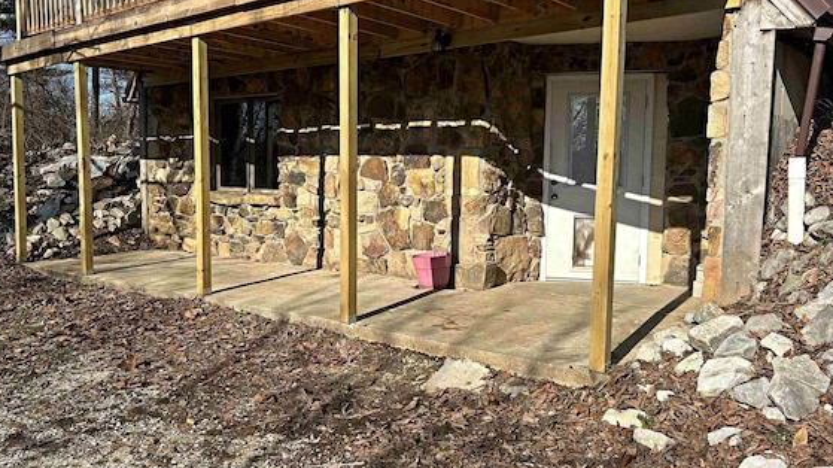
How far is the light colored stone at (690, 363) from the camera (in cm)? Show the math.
Opposite edges: (675, 372), (703, 355)
Real span ≈ 18.7 cm
Apparent span = √((703 − 675)² + (372 − 355)²) = 33 px
Focal length ≈ 670 px
Depth = focal length × real span / apparent span = 670 × 18.7 / 33 = 379.7 cm
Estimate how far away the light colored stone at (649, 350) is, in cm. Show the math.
Opposite edges: (634, 355), (661, 355)
Real span ≈ 16.2 cm
Apparent span = 661 − 634 = 27 px
Depth = focal length × real span / apparent span = 670 × 16.2 / 27 = 402.0 cm
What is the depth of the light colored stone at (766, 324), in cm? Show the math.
Opposite edges: (745, 327), (782, 321)
Real span ≈ 22.3 cm
Apparent span = √((782 − 745)² + (327 − 321)²) = 37 px
Depth = focal length × real span / apparent span = 670 × 22.3 / 37 = 403.8 cm
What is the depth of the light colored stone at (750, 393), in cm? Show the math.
Opposite edges: (729, 393), (768, 393)
Real span ≈ 19.5 cm
Apparent span = 768 − 729 = 39 px
Depth = focal length × real span / apparent span = 670 × 19.5 / 39 = 335.0 cm
